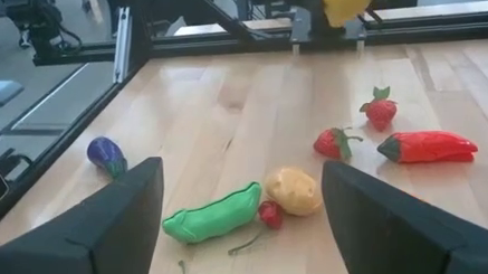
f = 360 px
(1) Quick one: is the red pepper near (424, 147) leftward of the tool tip? Answer yes or no.
Solution: No.
(2) How far should the end effector advance along its axis to be level with the red pepper near (424, 147)? Answer in m. Roughly is fine. Tell me briefly.
Solution: 0.23m.
